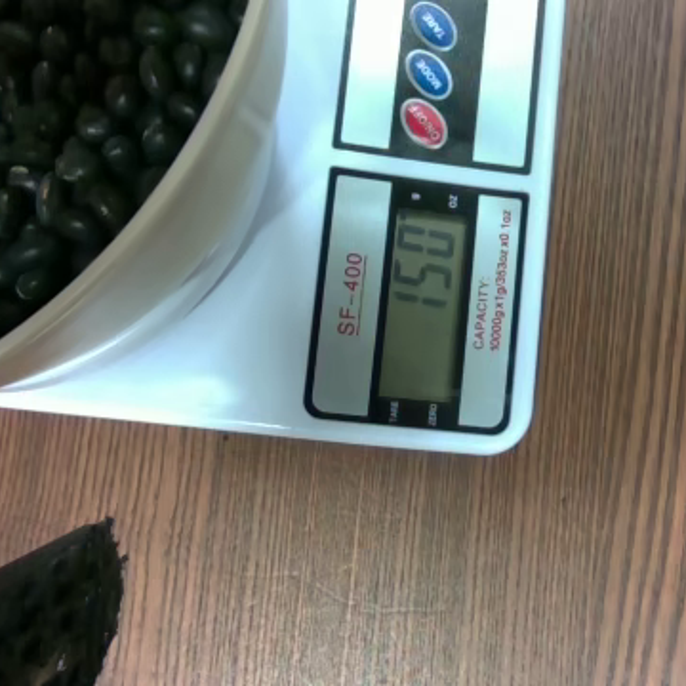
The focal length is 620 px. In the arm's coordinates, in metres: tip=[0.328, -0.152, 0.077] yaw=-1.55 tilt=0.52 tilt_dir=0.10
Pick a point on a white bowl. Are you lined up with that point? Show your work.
White bowl: pixel (151, 275)
Spot straight below the gripper: (433, 478)
Error right in the image ≈ -0.044 m
Error up in the image ≈ 0.045 m
Image right, in the arm's axes = (cos(yaw), sin(yaw)) = (cos(-1.55), sin(-1.55)) = (0.021, -1.000)
Image up, in the arm's axes = (-sin(yaw), cos(yaw)) = (1.000, 0.021)
Move = error right * image right + error up * image up = -0.044 * (0.021, -1.000) + 0.045 * (1.000, 0.021) = (0.044, 0.045) m
Goal = tip + move = (0.328, -0.152) + (0.044, 0.045) = (0.372, -0.107) m
Distance to move = sqrt(0.044^2 + 0.045^2) = 0.063 m
Lined up (within 0.02 m)? 0.063 >= 0.02, so no
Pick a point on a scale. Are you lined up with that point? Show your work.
Scale: pixel (359, 336)
Spot straight below the gripper: (433, 478)
Error right in the image ≈ -0.019 m
Error up in the image ≈ 0.040 m
Image right, in the arm's axes = (cos(yaw), sin(yaw)) = (cos(-1.55), sin(-1.55)) = (0.021, -1.000)
Image up, in the arm's axes = (-sin(yaw), cos(yaw)) = (1.000, 0.021)
Move = error right * image right + error up * image up = -0.019 * (0.021, -1.000) + 0.040 * (1.000, 0.021) = (0.040, 0.020) m
Goal = tip + move = (0.328, -0.152) + (0.040, 0.020) = (0.368, -0.132) m
Distance to move = sqrt(0.040^2 + 0.020^2) = 0.045 m
Lined up (within 0.02 m)? 0.045 >= 0.02, so no
